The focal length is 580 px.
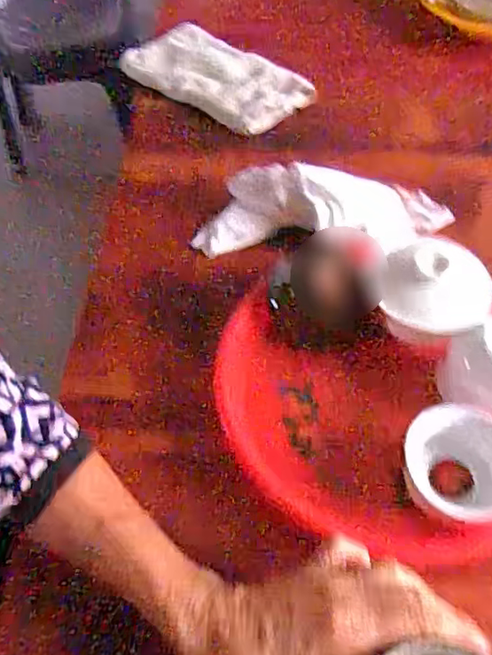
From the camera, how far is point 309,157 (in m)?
0.568

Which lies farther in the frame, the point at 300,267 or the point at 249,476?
the point at 300,267

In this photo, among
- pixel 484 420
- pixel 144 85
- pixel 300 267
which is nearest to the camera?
pixel 484 420

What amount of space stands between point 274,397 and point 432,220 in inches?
9.00

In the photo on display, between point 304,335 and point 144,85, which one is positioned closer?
point 304,335

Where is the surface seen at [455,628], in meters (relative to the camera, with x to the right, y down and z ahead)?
(0.099, 0.142, 0.281)

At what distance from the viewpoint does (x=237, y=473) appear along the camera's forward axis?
17.82 inches

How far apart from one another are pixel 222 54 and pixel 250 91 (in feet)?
0.335

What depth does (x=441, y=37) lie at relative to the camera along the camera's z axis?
78.8 centimetres

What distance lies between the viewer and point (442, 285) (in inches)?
16.28

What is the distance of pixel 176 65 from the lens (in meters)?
0.722

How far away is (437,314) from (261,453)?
6.70 inches

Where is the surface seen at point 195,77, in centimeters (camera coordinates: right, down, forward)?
(-6.3, -31.1, 70.4)

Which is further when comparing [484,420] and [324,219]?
[324,219]

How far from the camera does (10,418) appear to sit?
32.0cm

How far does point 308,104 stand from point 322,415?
39.8cm

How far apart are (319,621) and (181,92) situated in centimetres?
60.3

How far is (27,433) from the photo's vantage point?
325 millimetres

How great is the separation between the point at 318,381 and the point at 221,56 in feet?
1.598

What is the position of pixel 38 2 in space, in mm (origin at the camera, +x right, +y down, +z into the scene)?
(-435, -683, 1178)

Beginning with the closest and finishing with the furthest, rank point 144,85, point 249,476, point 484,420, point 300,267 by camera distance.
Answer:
point 484,420 < point 249,476 < point 300,267 < point 144,85

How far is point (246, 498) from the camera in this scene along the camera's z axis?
441 millimetres

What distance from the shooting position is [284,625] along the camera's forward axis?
285mm
